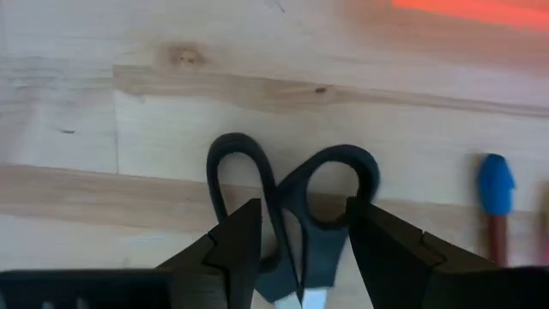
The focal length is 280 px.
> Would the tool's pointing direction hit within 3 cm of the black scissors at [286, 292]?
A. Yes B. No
B.
